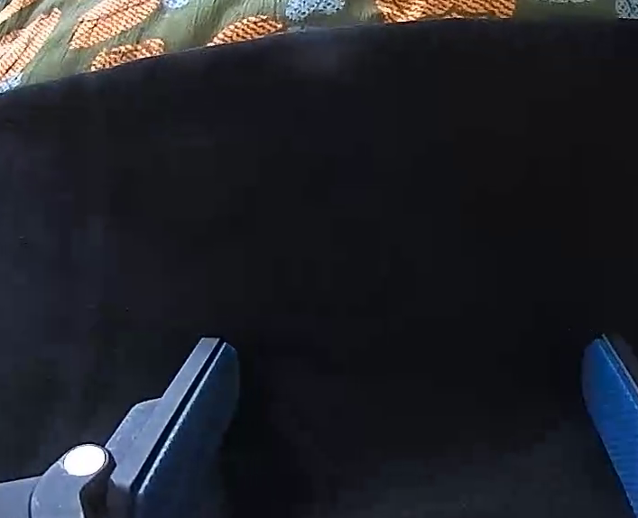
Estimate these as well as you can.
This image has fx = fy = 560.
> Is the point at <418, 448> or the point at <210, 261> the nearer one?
the point at <418, 448>
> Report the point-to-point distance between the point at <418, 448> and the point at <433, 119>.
7.3 centimeters
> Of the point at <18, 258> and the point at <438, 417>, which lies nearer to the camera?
the point at <438, 417>
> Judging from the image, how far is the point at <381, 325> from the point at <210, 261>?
4.2 centimeters
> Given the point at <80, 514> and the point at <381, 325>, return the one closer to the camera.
the point at <80, 514>
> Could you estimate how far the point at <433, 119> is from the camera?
12.3 centimeters
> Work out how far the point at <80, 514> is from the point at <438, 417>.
7.2 centimeters
